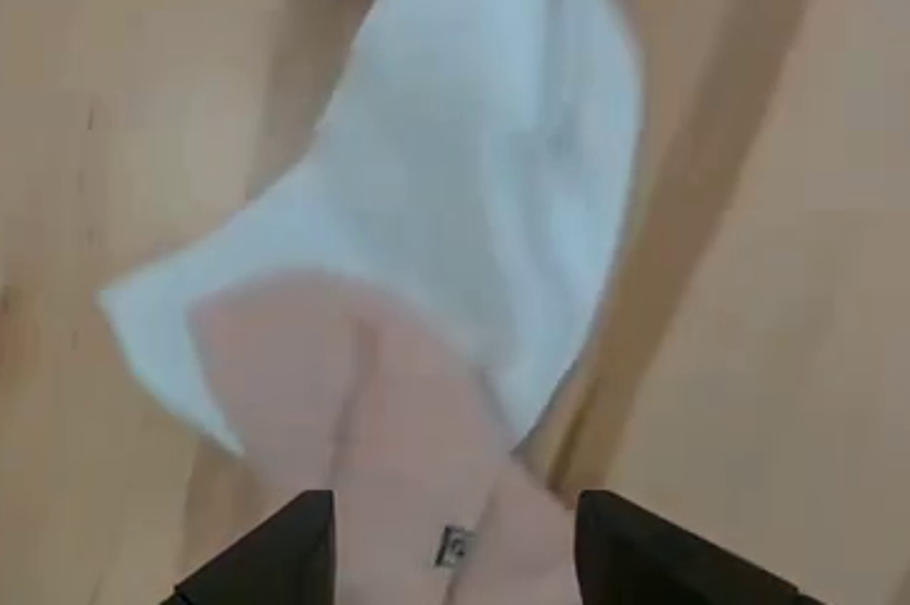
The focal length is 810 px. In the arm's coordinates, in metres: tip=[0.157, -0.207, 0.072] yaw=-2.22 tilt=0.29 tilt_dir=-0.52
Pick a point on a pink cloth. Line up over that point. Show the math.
Pink cloth: pixel (426, 553)
Where the gripper would land: (433, 459)
Gap right in the picture ≈ -0.001 m
Gap up in the picture ≈ -0.021 m
Picture right, in the arm's axes = (cos(yaw), sin(yaw)) = (cos(-2.22), sin(-2.22)) = (-0.605, -0.797)
Picture up, in the arm's axes = (-sin(yaw), cos(yaw)) = (0.797, -0.605)
Move = gap right × picture right + gap up × picture up = -0.001 × (-0.605, -0.797) + (-0.021) × (0.797, -0.605) = (-0.016, 0.014) m
Target = tip + move = (0.157, -0.207) + (-0.016, 0.014) = (0.141, -0.193) m
Length of the move = √((-0.016)² + 0.014²) = 0.021 m
Lined up before the move (within 0.02 m)? 0.021 ≥ 0.02, so no
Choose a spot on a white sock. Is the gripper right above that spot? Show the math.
White sock: pixel (491, 156)
Where the gripper would land: (433, 459)
Gap right in the picture ≈ 0.010 m
Gap up in the picture ≈ 0.061 m
Picture right, in the arm's axes = (cos(yaw), sin(yaw)) = (cos(-2.22), sin(-2.22)) = (-0.605, -0.797)
Picture up, in the arm's axes = (-sin(yaw), cos(yaw)) = (0.797, -0.605)
Move = gap right × picture right + gap up × picture up = 0.010 × (-0.605, -0.797) + 0.061 × (0.797, -0.605) = (0.043, -0.045) m
Target = tip + move = (0.157, -0.207) + (0.043, -0.045) = (0.200, -0.252) m
Length of the move = √(0.043² + (-0.045)²) = 0.062 m
Lined up (within 0.02 m)? 0.062 ≥ 0.02, so no
